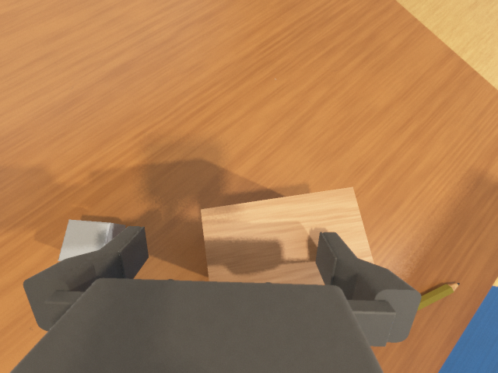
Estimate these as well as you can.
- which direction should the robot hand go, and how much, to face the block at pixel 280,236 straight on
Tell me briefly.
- 3.0 centimeters to the right and 0.2 centimeters up, roughly.
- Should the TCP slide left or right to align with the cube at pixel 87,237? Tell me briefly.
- Easy: left.
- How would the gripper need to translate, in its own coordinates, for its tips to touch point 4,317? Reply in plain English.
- Roughly 19.2 centimeters to the left, 8.5 centimeters down and 2.2 centimeters forward.
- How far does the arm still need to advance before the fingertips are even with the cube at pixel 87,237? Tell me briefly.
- Around 3.7 centimeters forward.
